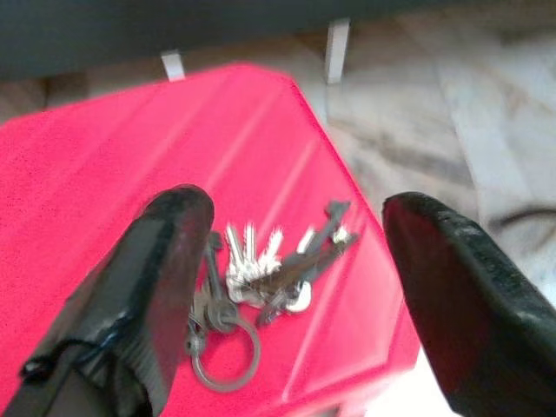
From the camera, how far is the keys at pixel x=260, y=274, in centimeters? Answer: The keys at pixel x=260, y=274 sits about 20.2 centimeters away.
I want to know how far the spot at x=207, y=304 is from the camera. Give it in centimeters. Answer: 19.0 centimeters, roughly.
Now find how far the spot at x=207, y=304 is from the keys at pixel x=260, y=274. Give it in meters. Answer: 0.033 meters
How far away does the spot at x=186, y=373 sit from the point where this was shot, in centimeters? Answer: 17.9 centimeters.
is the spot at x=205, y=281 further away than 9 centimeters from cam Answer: Yes.
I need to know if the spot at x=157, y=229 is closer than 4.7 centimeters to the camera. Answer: No.
